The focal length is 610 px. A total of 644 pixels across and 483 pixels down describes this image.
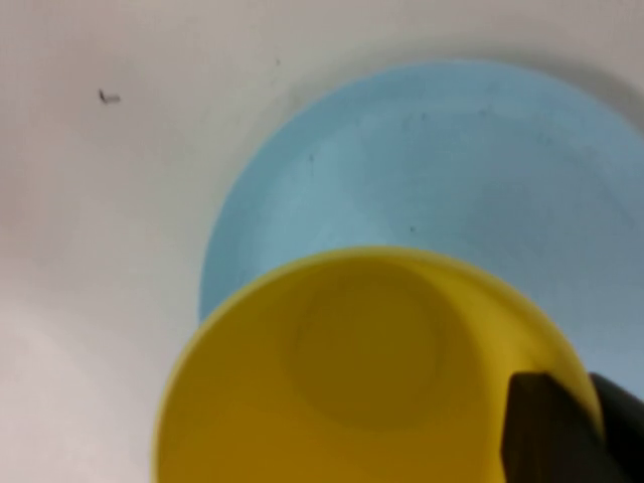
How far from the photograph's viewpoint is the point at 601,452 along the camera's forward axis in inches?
3.35

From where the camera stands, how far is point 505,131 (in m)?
0.236

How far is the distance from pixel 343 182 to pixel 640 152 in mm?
111

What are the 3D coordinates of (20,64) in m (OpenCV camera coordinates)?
(-0.140, -0.088, 0.293)

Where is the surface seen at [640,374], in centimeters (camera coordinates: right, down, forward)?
(12.0, 4.7, 22.5)

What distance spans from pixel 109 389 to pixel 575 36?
24.5 centimetres

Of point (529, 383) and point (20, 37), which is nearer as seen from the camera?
point (529, 383)

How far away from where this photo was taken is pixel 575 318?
0.754 feet

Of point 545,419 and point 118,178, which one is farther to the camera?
point 118,178

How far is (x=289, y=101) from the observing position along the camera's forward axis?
26.2 cm

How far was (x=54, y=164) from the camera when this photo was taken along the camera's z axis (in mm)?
287

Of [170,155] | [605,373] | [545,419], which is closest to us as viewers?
[545,419]

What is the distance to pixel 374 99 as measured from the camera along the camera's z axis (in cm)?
24.9

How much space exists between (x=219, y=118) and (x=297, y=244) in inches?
2.59

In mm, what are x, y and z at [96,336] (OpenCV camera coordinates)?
(-100, 40, 280)

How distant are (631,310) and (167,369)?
0.191 meters

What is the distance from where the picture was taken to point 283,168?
258mm

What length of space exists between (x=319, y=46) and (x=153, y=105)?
79 mm

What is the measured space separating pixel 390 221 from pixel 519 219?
0.049m

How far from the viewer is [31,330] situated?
289 mm

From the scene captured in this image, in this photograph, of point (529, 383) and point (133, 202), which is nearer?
point (529, 383)

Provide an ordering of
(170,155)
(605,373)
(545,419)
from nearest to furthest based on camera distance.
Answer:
(545,419), (605,373), (170,155)

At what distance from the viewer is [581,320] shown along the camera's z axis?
0.229 m
